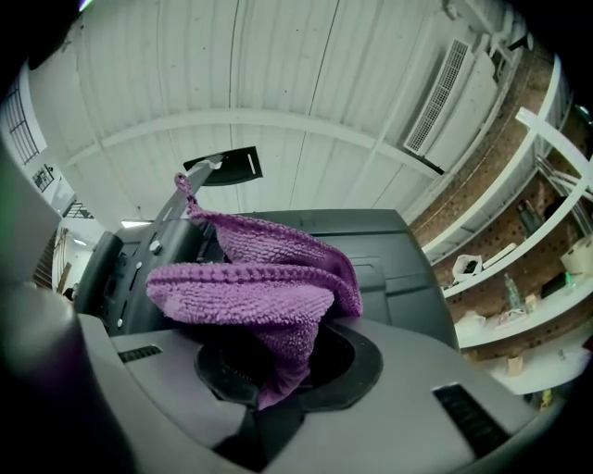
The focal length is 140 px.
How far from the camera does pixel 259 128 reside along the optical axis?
1130mm

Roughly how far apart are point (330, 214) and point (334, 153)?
1.33 metres

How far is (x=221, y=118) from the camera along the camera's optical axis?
0.87 meters

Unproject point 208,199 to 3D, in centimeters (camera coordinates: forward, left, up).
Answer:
(179.7, 122.9, 54.8)

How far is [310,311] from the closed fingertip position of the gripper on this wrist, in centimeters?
4.7

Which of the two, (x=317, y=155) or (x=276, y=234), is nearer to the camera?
(x=276, y=234)

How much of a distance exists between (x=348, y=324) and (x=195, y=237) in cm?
16.8

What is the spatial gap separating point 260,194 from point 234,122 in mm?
961

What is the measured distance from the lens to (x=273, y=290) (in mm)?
63

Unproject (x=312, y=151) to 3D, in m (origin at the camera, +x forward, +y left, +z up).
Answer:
(1.338, -0.198, 0.910)

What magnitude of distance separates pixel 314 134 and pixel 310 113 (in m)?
0.21

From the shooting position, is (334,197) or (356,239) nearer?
(356,239)

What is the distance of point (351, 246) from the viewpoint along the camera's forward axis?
0.27 m

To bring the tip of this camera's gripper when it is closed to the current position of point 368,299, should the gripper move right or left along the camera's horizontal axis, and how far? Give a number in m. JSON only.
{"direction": "right", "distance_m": 0.080}

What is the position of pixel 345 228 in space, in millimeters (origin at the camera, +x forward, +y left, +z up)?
(313, -118, 22)

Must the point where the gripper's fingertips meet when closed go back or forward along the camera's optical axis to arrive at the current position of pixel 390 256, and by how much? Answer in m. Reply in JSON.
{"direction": "forward", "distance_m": 0.143}

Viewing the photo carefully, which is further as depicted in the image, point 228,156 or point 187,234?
point 228,156

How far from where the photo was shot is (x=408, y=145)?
100.1 centimetres

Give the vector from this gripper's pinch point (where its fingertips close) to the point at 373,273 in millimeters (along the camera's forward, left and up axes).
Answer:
(32, -94, 14)

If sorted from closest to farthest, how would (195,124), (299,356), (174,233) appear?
(299,356) < (174,233) < (195,124)

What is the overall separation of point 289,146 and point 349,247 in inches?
55.58

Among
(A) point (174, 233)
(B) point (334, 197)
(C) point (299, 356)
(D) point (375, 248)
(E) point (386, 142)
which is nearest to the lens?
(C) point (299, 356)

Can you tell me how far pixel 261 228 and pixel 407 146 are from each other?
1720 millimetres

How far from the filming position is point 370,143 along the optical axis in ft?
3.54

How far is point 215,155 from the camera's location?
34.6 centimetres

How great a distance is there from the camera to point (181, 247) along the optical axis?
0.396 ft

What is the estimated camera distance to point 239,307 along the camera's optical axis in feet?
0.18
